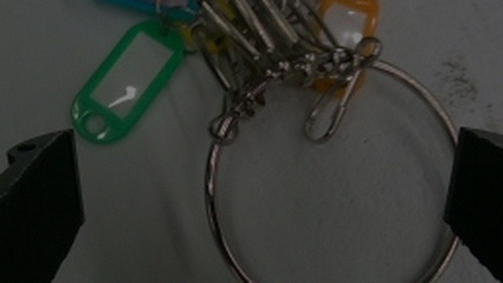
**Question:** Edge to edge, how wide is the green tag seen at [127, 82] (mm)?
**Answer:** 22

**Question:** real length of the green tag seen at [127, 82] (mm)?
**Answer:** 48

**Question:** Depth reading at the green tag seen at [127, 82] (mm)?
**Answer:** 145

